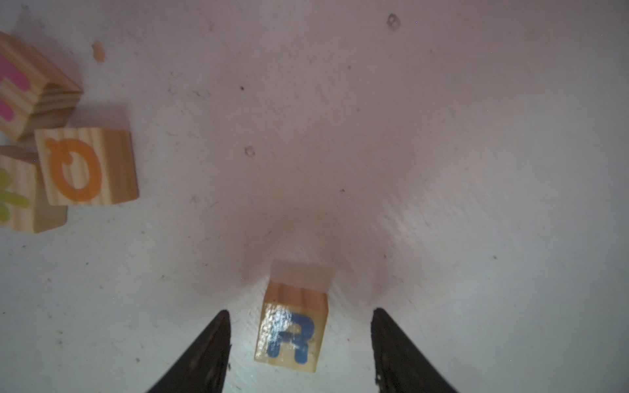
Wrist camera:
the divide-sign block at column 51, row 89 horizontal offset from tool tip (mm; positive means right): -105
distance from camera to the divide-sign block at column 51, row 89 (mm): 90
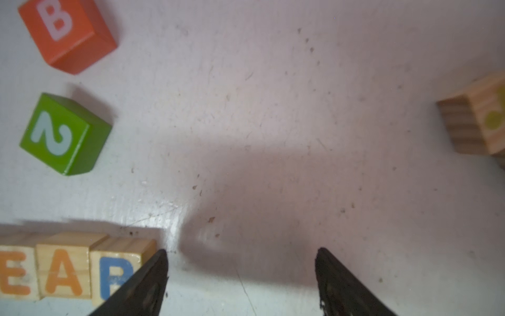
the block at column 65, row 135 horizontal offset from tool tip (mm; use signs: + is right): -93
distance from camera to the block at column 65, row 135 (mm): 90
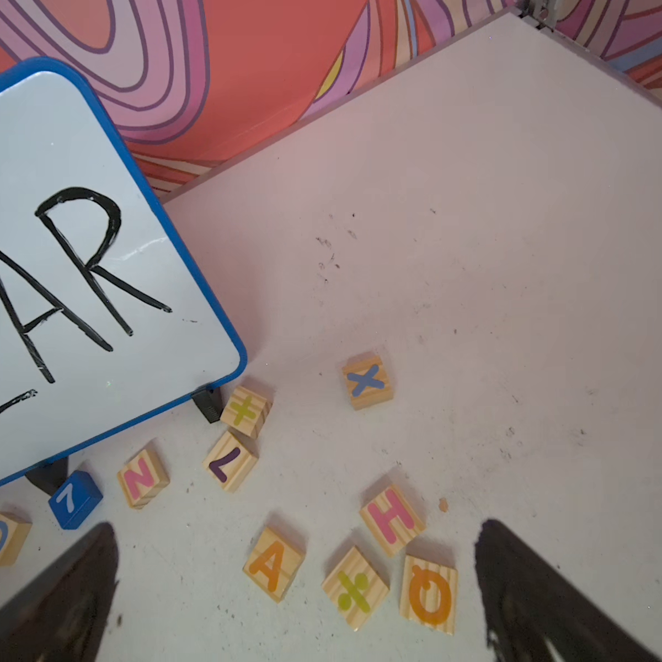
the block at column 357, row 589 horizontal offset from tool tip (mm; use signs: + is right): 32
distance from camera to the block at column 357, row 589 (mm): 229
